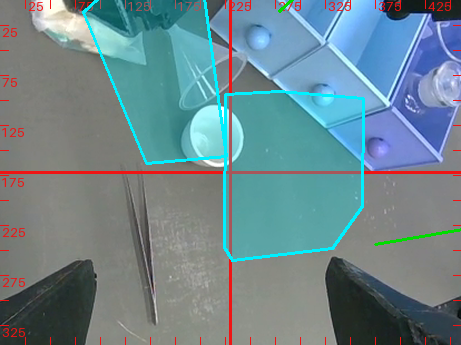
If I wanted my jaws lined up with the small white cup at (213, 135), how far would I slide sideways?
right 0.3 cm
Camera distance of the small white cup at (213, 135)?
34.6 cm
